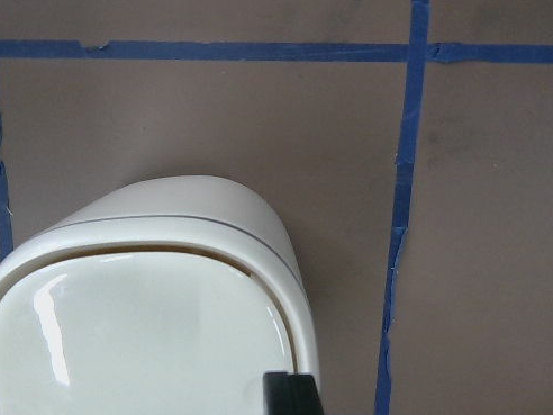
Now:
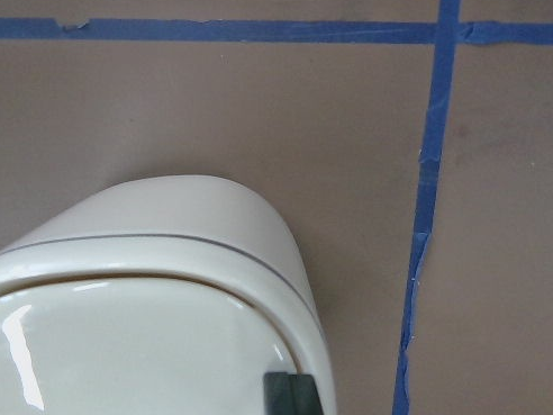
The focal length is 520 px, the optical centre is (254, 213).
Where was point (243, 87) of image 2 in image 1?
[241, 99]
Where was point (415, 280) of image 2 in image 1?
[394, 269]
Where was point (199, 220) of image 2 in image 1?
[205, 209]
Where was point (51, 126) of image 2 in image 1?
[73, 134]
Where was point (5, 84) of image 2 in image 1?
[34, 97]
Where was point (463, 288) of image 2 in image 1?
[437, 277]
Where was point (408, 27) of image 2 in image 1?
[384, 48]
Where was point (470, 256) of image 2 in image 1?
[442, 248]
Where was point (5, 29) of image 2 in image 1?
[35, 50]
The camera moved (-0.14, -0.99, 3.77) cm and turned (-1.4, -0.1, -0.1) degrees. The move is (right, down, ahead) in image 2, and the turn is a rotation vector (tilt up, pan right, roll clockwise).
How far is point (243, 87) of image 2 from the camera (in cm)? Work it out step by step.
Match in image 1: (241, 99)
Lens distortion: small
Without the rotation = (241, 99) rotated by (1.4, 0.1, 0.1) degrees = (242, 86)
Shift in x = 242 − 243 = -1 px, too small to triangulate
Depth by eye ≈ 26.0 cm
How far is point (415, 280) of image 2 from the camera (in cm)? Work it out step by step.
Match in image 1: (394, 269)
Lens distortion: small
Without the rotation = (394, 269) rotated by (1.4, 0.1, 0.1) degrees = (395, 256)
Shift in y = 256 − 280 = -24 px
Pixels from centre = 256 − 213 = 43 px
Depth = (focal length × move down − pixels from centre × move ahead) / shift = (520 × (-0.99) − 43 × 3.77) / (-24) = (-514.8 − 162.11) / (-24) = -676.91 / (-24) = 28.2 cm
